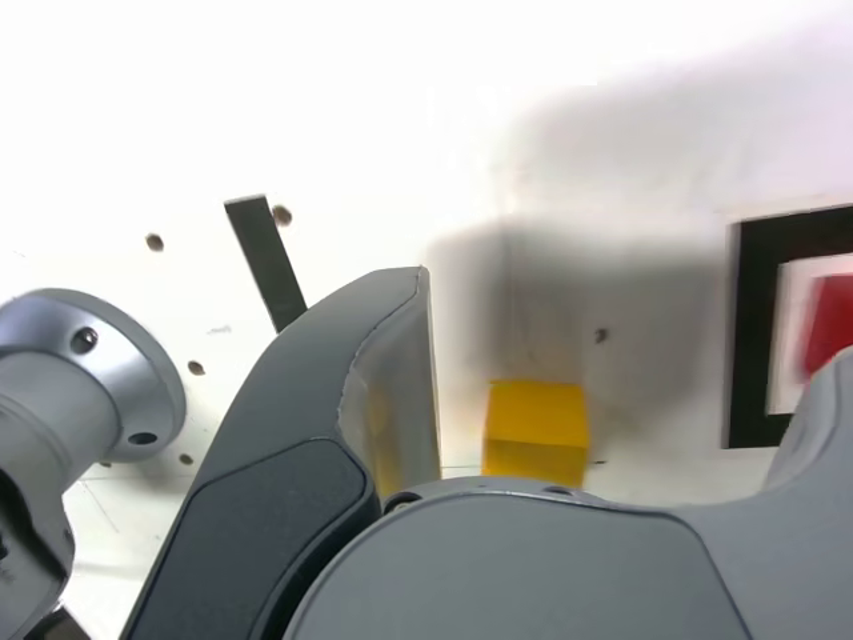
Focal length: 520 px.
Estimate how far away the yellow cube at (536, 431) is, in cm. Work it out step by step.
Real size ≈ 3.9 cm
Endpoints: (485, 426), (589, 437)
Size in pixels = √((589 - 485)² + (437 - 426)²) = 105 px
Distance = focal length × real size / size in pixels = 520 × 3.9 / 105 = 19.3 cm
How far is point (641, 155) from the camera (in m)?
0.178
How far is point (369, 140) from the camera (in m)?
0.192
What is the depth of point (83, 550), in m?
0.365
